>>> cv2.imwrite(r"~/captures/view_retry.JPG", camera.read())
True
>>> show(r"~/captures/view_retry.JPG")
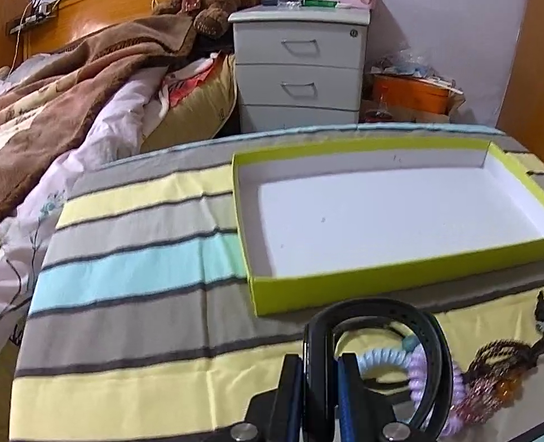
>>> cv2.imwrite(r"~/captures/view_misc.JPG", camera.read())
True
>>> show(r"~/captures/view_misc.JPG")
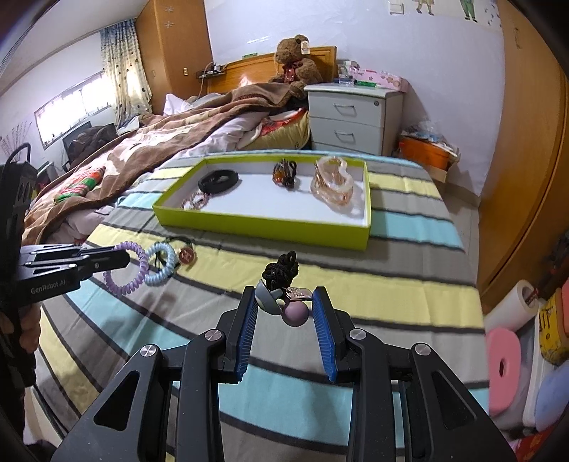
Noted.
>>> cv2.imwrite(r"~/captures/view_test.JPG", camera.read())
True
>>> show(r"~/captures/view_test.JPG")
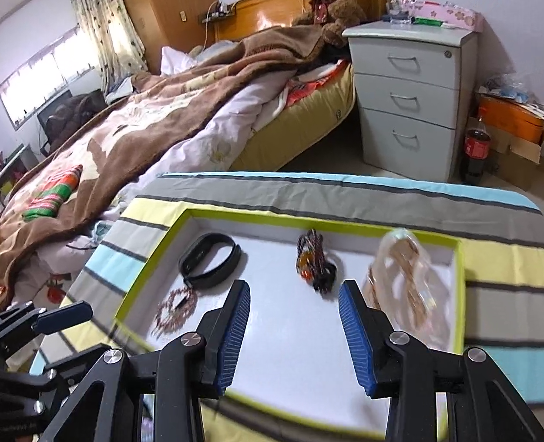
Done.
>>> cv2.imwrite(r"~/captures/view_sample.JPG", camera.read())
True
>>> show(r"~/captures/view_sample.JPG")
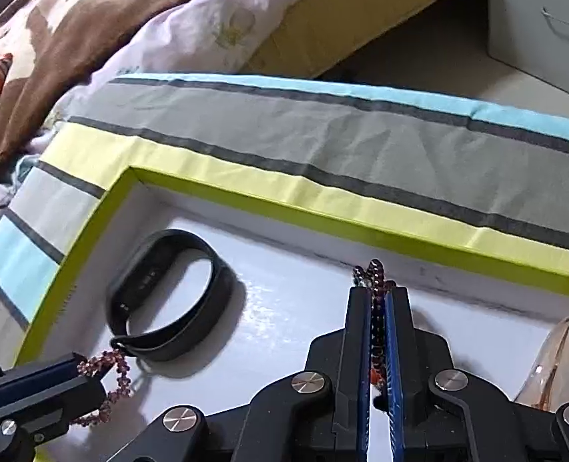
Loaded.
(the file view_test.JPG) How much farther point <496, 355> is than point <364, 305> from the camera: 34 millimetres.
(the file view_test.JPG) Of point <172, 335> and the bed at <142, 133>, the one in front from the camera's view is point <172, 335>.
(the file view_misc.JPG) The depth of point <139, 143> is 894 millimetres.
